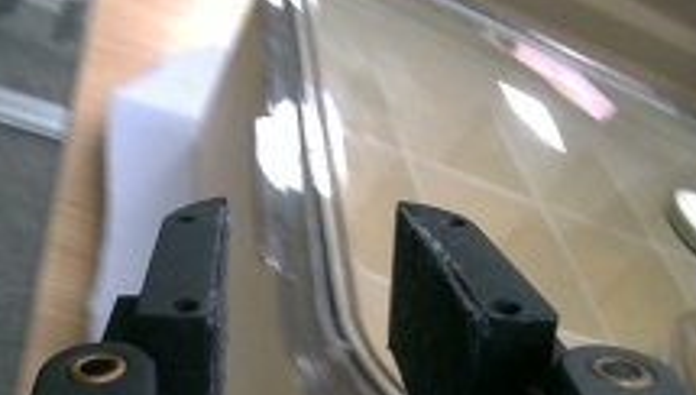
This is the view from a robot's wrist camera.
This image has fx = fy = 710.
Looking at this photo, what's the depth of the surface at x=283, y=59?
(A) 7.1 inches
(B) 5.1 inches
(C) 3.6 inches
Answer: A
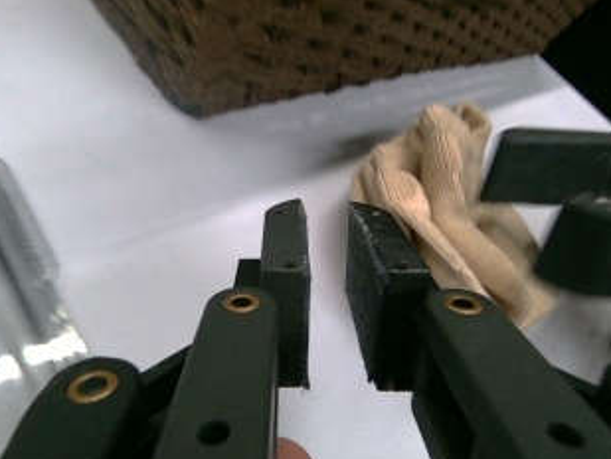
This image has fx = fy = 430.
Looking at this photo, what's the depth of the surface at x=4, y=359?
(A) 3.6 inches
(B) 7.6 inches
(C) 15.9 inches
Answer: A
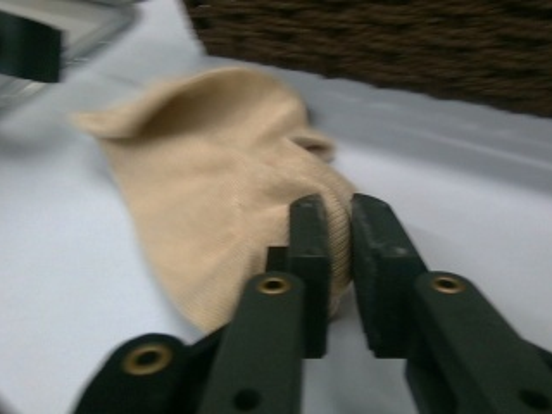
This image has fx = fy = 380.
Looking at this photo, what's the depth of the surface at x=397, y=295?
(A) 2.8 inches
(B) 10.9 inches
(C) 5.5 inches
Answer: A
